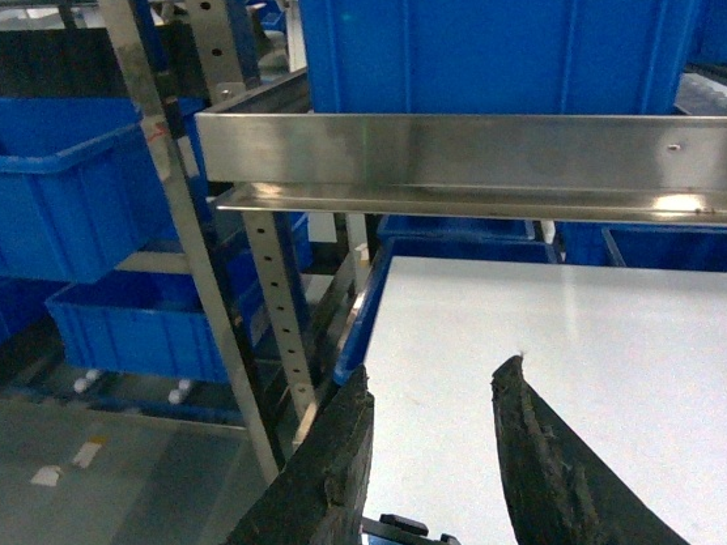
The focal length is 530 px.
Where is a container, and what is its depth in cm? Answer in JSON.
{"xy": [591, 32], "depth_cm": 42.0}
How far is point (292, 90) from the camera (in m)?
0.708
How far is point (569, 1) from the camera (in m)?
0.410
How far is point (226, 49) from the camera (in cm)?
60.5
